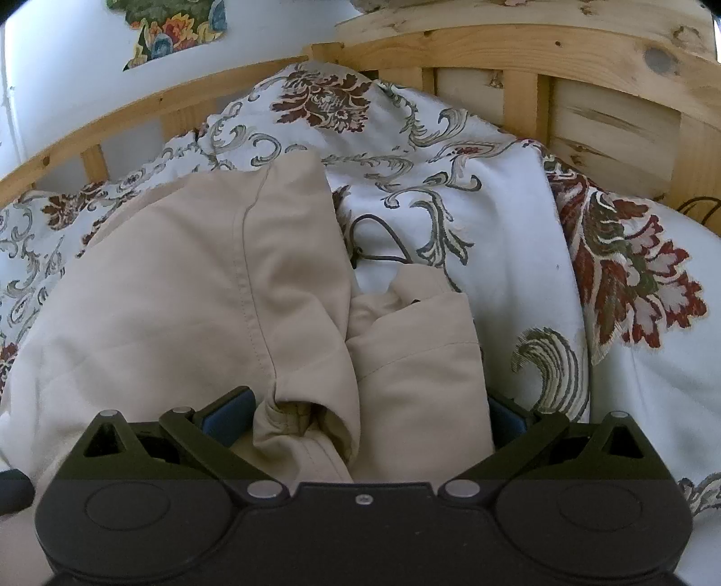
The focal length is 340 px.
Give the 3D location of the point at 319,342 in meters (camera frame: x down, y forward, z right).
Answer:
(0.014, 0.143, -0.020)

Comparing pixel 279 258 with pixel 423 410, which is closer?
pixel 423 410

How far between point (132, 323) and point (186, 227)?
6.4cm

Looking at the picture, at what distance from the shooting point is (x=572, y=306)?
12.2cm

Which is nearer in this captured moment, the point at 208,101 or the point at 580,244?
the point at 580,244

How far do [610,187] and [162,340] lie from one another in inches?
14.63

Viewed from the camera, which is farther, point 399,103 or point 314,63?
point 314,63

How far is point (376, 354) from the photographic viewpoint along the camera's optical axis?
127 mm

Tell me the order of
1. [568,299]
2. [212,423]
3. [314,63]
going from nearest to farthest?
[212,423] → [568,299] → [314,63]

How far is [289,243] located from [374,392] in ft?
0.31

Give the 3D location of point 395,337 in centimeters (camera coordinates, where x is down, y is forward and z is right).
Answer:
(1.0, 12.9, 1.1)

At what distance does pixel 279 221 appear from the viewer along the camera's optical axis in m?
0.18

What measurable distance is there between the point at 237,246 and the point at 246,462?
0.424ft

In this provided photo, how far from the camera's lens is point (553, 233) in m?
0.14

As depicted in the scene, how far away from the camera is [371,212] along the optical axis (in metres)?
0.22

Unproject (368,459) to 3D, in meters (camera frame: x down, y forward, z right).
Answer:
(0.052, 0.111, 0.001)

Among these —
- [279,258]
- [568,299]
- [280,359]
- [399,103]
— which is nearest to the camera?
[568,299]

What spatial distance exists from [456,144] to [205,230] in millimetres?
260

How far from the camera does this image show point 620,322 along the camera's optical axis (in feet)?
0.34

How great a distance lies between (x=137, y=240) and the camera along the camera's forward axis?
15.4 centimetres

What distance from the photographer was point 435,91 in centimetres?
39.6

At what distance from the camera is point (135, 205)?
6.98 inches

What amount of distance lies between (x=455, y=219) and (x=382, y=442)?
0.13 meters
